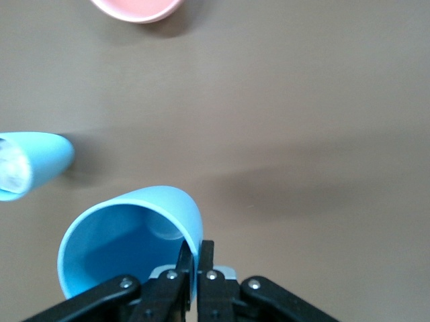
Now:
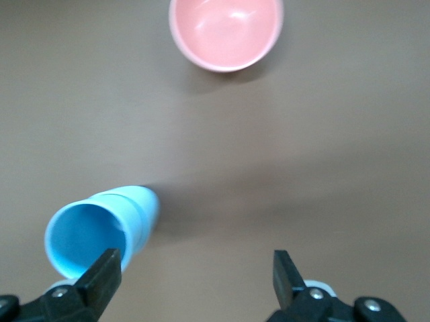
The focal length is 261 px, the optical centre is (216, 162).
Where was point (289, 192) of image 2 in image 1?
[203, 159]
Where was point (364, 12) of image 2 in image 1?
out of view
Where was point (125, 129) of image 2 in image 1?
[42, 74]
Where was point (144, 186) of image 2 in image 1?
[59, 134]
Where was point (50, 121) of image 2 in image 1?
out of view
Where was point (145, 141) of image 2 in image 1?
[62, 88]
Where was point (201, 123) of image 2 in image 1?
[120, 76]
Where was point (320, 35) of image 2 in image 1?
out of view
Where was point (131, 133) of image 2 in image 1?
[48, 78]
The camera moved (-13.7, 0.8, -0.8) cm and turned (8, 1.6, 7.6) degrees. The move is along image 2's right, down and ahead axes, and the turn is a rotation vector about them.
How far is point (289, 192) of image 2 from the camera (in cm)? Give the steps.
In image 1: (203, 159)
Lens distortion: small
Corrected for the turn = (203, 159) rotated by (-8, -1.6, -7.6) degrees = (198, 198)
Disparity in x = 198 − 289 = -91 px
Pixels from centre = 198 − 216 = -18 px
Depth = (focal length × move right − pixels from centre × move ahead) / disparity = (261 × (-13.7) − (-18) × (-0.8)) / (-91) = (-3575.7 − 14.4) / (-91) = -3590.1 / (-91) = 39.5 cm
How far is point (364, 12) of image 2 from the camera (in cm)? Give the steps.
In image 1: out of view, so can't triangulate
Estimated depth ≈ 37.3 cm
